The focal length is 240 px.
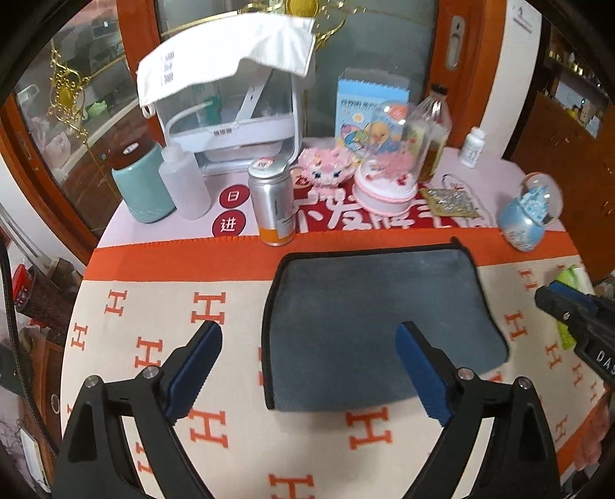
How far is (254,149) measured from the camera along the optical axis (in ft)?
1.294

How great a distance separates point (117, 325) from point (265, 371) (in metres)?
0.242

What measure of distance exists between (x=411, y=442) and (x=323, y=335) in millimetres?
165

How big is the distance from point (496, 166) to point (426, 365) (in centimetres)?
72.3

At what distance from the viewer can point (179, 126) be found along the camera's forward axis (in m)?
0.318

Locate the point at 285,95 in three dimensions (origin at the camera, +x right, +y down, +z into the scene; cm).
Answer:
(-3.3, -26.5, 31.2)

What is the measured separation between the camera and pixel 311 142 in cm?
49.4

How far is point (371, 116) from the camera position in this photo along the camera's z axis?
338 mm

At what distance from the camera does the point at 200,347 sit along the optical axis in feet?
0.278

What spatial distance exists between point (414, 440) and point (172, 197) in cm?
46.7

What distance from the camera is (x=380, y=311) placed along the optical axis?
0.261 metres

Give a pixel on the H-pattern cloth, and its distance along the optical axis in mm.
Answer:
(115, 346), 239 mm

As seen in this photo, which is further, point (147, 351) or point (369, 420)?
point (147, 351)

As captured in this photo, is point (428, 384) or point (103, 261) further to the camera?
point (103, 261)

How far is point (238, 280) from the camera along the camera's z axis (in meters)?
0.299

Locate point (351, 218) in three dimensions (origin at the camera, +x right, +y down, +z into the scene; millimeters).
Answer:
(70, -64, 358)

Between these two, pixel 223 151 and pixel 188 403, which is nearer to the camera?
pixel 188 403

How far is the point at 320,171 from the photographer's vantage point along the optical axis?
0.337m
